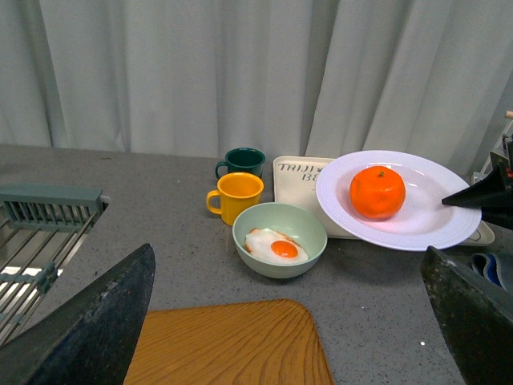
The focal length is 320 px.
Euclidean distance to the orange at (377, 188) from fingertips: 35.4 centimeters.
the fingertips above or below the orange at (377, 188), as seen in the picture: Below.
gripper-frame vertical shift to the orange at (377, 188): Down: 13.4 centimeters.
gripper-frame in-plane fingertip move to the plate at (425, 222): Right: 21.4 centimeters, down: 17.2 centimeters.
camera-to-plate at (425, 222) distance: 42.0 centimeters.
